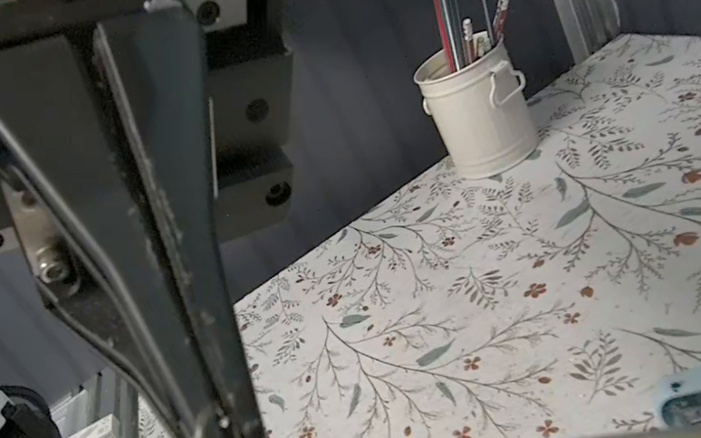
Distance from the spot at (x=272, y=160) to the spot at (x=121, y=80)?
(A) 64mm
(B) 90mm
A
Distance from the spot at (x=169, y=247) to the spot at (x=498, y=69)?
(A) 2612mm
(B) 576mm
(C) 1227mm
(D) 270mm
B
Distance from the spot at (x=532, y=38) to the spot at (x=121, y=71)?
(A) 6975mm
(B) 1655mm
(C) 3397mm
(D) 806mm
D
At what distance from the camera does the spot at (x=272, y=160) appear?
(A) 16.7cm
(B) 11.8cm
A
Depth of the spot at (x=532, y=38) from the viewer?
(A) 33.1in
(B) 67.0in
A
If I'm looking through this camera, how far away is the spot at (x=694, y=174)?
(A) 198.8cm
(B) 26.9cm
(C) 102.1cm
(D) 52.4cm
D
